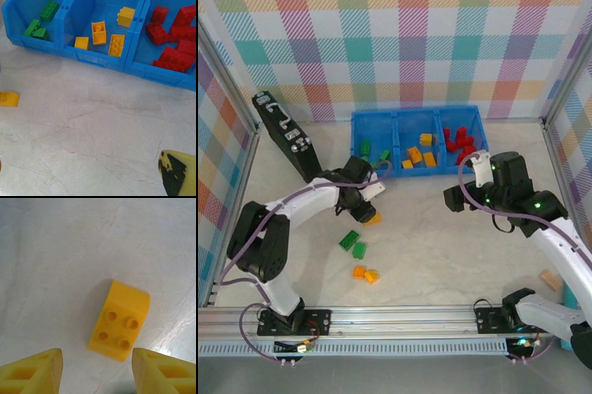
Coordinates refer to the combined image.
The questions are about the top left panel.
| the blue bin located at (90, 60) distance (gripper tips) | 301 mm. |
